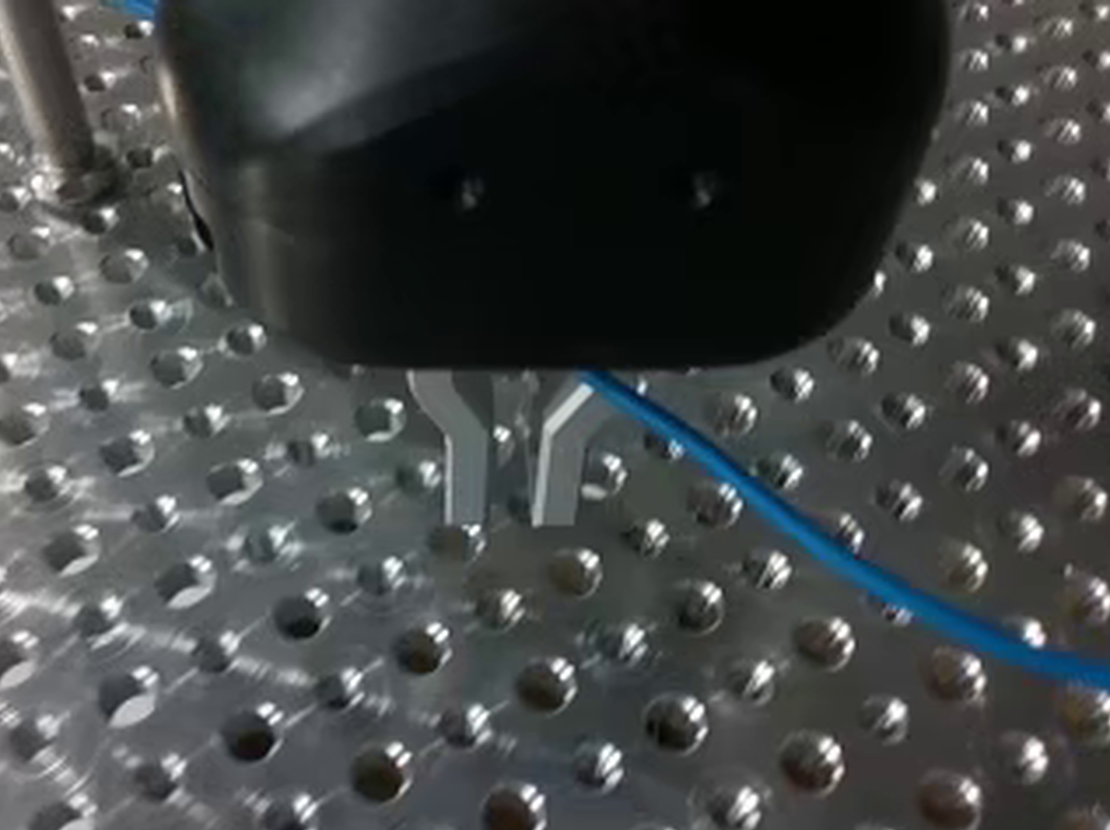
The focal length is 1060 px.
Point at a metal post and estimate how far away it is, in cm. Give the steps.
Pixel: (40, 82)
Endpoints: (21, 105), (75, 88)
Apparent span = sqrt((75 - 21)^2 + (105 - 88)^2) = 57 px
Real span ≈ 1.1 cm
Depth = focal length * real span / apparent span = 1060 * 1.1 / 57 = 20.5 cm
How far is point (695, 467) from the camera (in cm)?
18.7
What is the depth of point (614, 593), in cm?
17.4
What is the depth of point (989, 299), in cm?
21.1
